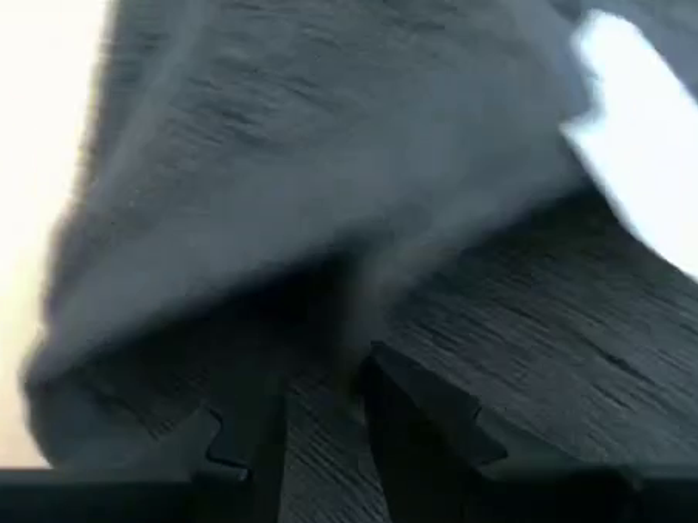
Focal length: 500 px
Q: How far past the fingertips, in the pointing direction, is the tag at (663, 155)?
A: 1.7 in
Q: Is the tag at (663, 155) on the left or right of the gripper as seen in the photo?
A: right
